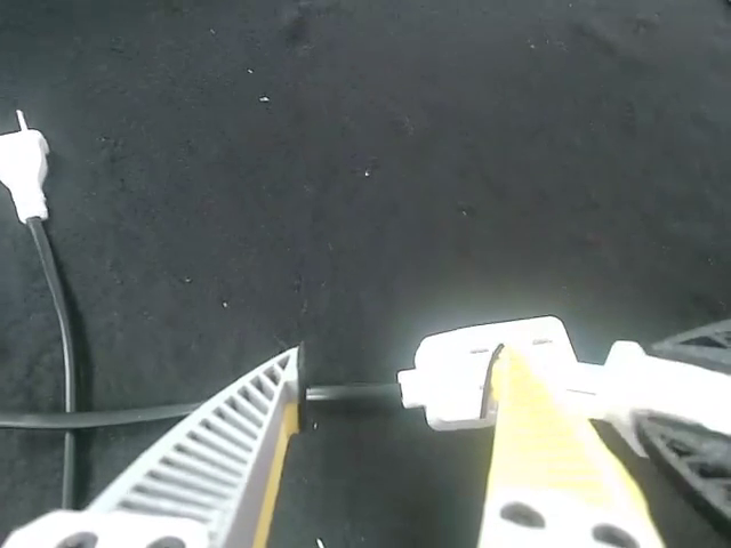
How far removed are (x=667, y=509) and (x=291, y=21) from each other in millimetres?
274

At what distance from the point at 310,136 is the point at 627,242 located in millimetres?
144

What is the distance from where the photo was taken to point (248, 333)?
0.19 m

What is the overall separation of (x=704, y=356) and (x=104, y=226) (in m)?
0.20

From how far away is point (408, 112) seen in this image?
0.818 feet

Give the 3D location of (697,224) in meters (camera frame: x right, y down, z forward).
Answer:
(0.145, -0.019, 0.220)

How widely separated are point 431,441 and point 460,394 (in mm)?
23

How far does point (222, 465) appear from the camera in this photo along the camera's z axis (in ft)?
0.29

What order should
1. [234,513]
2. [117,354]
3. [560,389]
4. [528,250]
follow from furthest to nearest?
[528,250]
[117,354]
[560,389]
[234,513]

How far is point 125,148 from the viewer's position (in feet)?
0.76

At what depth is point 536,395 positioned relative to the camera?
4.19 inches

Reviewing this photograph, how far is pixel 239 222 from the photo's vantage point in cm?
21.5

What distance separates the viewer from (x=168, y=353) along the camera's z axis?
7.30 inches

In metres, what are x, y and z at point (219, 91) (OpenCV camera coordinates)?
(-0.064, -0.086, 0.253)

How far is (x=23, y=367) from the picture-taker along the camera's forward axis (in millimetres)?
181

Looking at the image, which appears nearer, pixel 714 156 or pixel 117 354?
pixel 117 354

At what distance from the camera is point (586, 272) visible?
0.21 meters

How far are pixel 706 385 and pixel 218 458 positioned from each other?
88mm

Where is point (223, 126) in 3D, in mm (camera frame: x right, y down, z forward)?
(-60, -66, 242)

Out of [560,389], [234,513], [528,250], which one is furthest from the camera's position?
[528,250]

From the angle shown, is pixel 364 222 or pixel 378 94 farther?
pixel 378 94

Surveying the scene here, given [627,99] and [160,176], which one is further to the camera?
[627,99]
